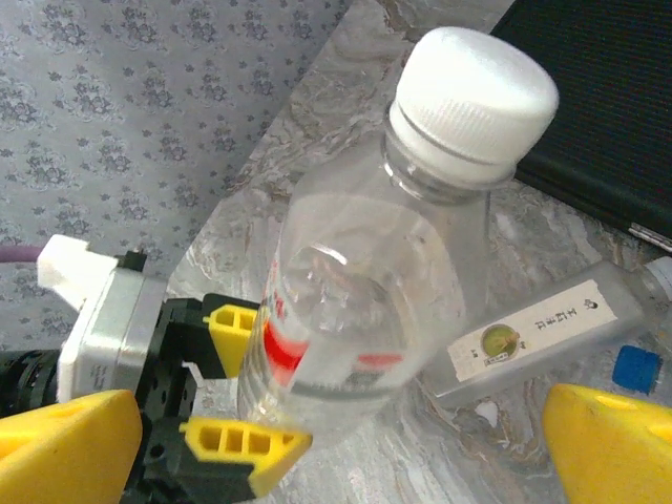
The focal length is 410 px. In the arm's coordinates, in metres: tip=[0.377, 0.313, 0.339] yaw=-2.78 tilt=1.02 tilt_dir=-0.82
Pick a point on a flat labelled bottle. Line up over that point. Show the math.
Flat labelled bottle: pixel (546, 326)
Going straight down, the gripper lands at: (546, 439)
Offset right in the image ≈ 0.025 m
Offset up in the image ≈ 0.076 m
Image right, in the arm's axes = (cos(yaw), sin(yaw)) = (cos(-2.78), sin(-2.78)) = (-0.935, -0.354)
Image up, in the arm's axes = (-sin(yaw), cos(yaw)) = (0.354, -0.935)
Move = offset right × image right + offset up × image up = 0.025 × (-0.935, -0.354) + 0.076 × (0.354, -0.935) = (0.004, -0.080) m
Goal = tip + move = (0.377, 0.313) + (0.004, -0.080) = (0.381, 0.233) m
Distance to move = √(0.004² + (-0.080)²) = 0.080 m
Already lined up (within 0.02 m)? 0.080 ≥ 0.02, so no
